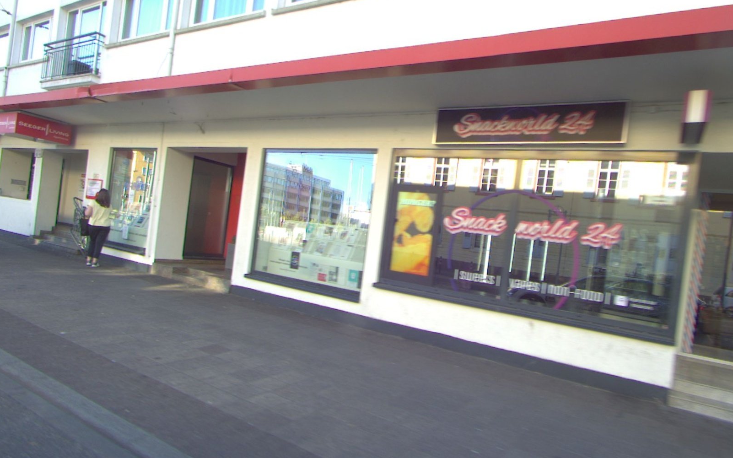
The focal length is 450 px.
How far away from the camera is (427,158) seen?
7166 mm

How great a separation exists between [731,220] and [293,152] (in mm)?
10650

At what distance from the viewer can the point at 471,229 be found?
6364 mm

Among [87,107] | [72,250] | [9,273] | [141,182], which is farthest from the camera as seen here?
[72,250]

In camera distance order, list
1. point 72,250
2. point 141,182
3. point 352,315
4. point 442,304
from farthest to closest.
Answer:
point 72,250, point 141,182, point 352,315, point 442,304

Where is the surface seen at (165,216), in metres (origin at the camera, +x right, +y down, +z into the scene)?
(-4.58, -0.27, 10.56)

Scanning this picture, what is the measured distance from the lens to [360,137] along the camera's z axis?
7.51 metres

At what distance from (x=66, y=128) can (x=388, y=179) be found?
395 inches

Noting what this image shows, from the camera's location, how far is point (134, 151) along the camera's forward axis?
440 inches

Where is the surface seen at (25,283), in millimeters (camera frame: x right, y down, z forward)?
(-5753, 894, 7890)

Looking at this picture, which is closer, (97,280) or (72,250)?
(97,280)

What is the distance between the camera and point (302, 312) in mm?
7822

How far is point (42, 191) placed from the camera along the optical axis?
544 inches

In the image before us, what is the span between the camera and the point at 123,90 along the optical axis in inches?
332

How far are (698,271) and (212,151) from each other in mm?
9403

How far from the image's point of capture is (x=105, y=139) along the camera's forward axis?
38.9 ft

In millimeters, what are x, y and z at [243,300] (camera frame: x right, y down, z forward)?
(-2268, 1270, 8405)

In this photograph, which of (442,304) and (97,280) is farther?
(97,280)

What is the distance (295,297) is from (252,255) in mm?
1392

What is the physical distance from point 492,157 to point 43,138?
1164 centimetres

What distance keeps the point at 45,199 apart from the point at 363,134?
11431 mm

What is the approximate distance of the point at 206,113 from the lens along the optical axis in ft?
29.9
